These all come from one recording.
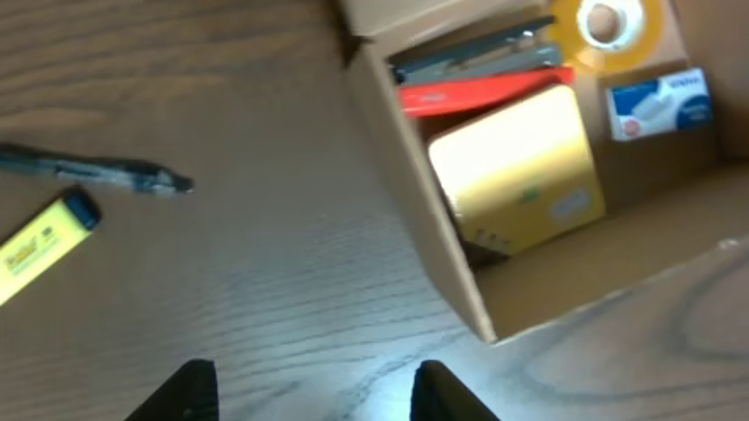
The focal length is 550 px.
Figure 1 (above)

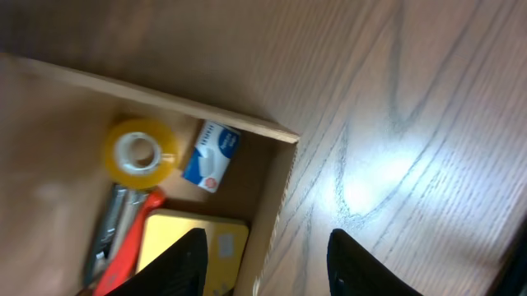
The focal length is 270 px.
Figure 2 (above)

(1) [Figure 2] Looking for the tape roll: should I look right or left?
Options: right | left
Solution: left
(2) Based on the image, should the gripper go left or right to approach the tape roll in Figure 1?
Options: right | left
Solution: right
